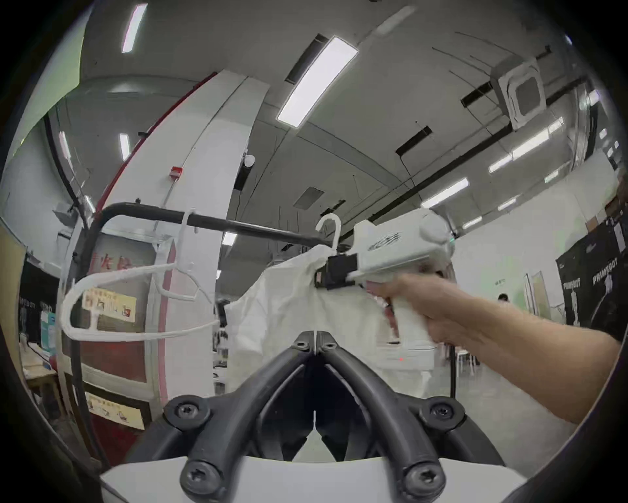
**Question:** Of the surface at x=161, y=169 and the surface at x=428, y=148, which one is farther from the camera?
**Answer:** The surface at x=428, y=148.

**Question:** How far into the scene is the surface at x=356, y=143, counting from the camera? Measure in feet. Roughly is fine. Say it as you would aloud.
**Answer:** Twelve feet.

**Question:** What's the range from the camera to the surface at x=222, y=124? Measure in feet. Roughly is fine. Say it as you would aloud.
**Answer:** Five feet.

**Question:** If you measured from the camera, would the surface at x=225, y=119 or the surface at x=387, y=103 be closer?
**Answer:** The surface at x=225, y=119.

